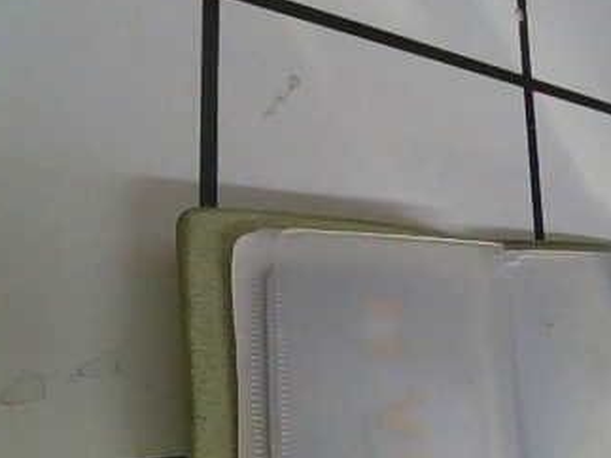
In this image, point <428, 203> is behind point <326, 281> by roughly 4 cm.
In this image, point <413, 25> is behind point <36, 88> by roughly 5 cm.
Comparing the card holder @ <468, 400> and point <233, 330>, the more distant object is the card holder @ <468, 400>.
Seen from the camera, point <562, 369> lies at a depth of 18 cm.
